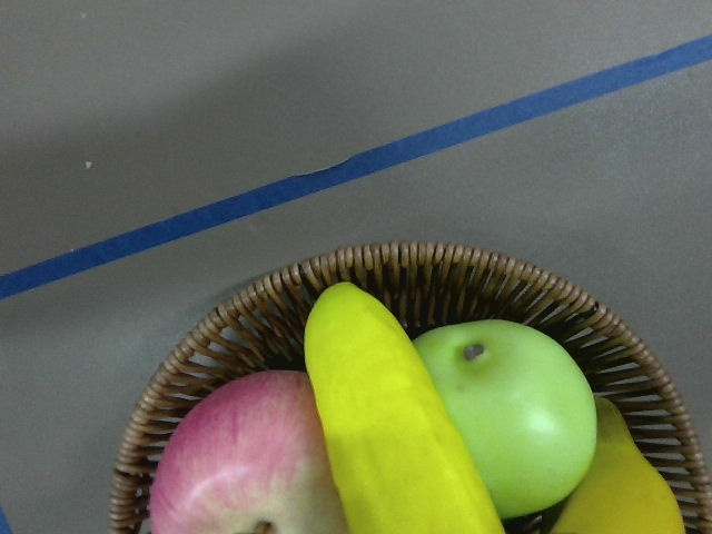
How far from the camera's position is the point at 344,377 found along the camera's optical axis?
0.493 ft

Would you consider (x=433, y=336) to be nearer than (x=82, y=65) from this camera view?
Yes

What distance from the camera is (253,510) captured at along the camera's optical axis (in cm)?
15.6

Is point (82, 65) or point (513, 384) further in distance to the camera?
point (82, 65)

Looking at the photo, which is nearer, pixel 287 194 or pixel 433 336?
pixel 433 336

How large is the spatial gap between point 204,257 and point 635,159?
7.66 inches

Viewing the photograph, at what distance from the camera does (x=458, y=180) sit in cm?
22.5

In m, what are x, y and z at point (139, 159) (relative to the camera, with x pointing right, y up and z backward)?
(-0.096, 0.047, -0.228)

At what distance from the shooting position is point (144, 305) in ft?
0.769

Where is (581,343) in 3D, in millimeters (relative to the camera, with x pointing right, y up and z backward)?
(87, -30, -199)

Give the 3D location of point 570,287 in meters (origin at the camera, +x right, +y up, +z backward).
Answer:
(0.078, -0.008, -0.188)

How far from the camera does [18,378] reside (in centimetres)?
24.0

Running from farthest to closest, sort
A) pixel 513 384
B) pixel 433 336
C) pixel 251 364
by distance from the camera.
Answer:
pixel 251 364 → pixel 433 336 → pixel 513 384

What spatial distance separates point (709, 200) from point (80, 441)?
30.6cm

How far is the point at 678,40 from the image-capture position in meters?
0.216

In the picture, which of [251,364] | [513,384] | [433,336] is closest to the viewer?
[513,384]

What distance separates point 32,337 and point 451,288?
19.3cm

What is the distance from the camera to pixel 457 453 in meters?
0.132

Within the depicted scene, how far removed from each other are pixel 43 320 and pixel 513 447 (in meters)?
0.210

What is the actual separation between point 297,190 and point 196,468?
120mm

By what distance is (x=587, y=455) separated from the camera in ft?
0.546

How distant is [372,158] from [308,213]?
0.121ft

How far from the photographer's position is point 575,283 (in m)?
0.229
